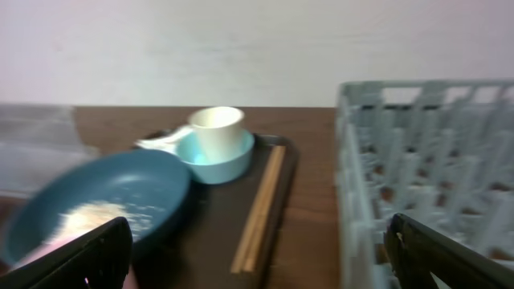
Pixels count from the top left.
Taking the white cup as reference, the blue dish seen at (140,177) appears on the left side in the photo.
Relative to the light-blue dish seen at (211,173), the gripper is on the right.
